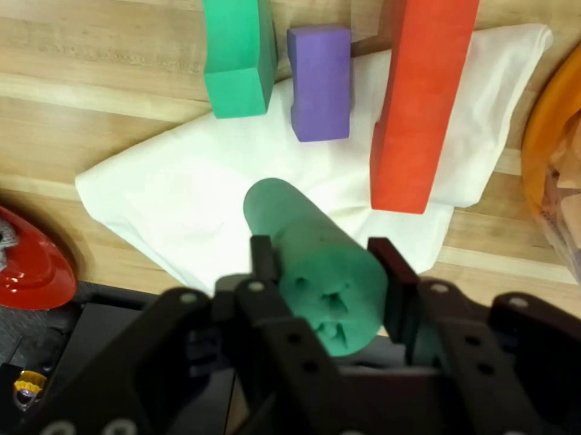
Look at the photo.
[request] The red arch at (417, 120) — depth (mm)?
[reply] 267
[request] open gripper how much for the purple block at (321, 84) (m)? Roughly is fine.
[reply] 0.04
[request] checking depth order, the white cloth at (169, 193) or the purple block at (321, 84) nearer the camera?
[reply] purple block
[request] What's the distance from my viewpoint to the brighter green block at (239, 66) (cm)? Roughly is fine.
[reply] 28
